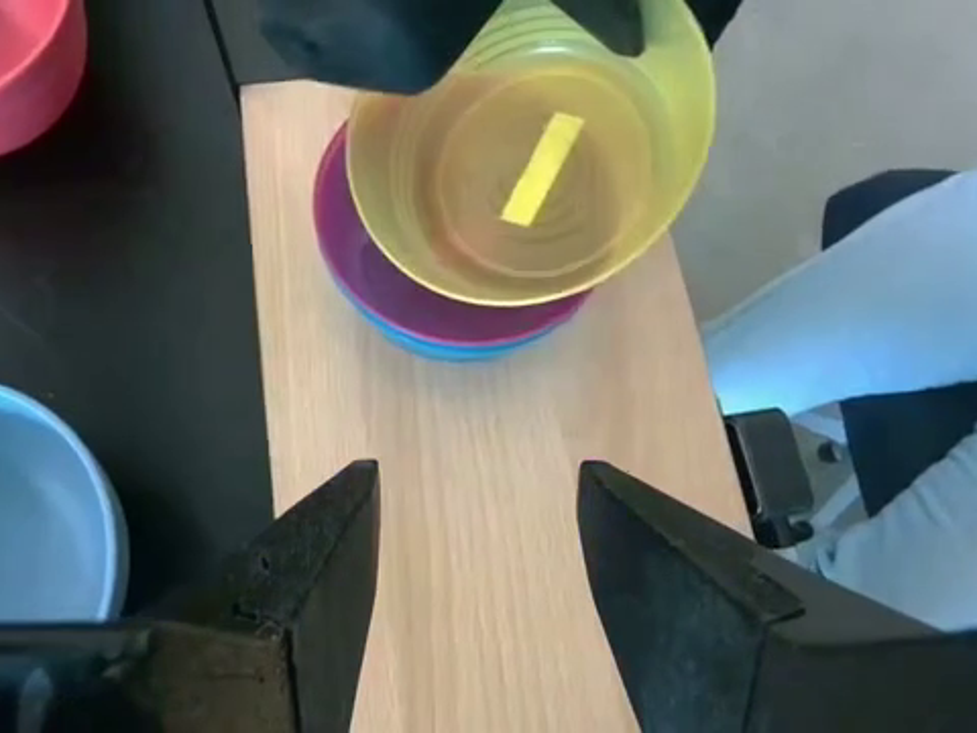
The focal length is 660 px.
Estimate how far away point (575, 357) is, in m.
0.289
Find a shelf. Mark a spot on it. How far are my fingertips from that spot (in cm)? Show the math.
Where the fingertips would meet: pixel (482, 488), depth ≈ 11.0 cm
Shelf: pixel (456, 489), depth ≈ 27.2 cm
Forward = object depth - fingertip depth = 27.2 - 11.0 = 16.2 cm
Right of the fingertips ≈ 0.5 cm
Down from the fingertips ≈ 2.9 cm
Distance = √(forward² + right² + down²) = √(16.2² + 0.5² + 2.9²) = 16.5 cm
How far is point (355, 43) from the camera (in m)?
0.145
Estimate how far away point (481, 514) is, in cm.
26.9
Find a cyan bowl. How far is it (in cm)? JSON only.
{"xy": [446, 347], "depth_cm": 26.8}
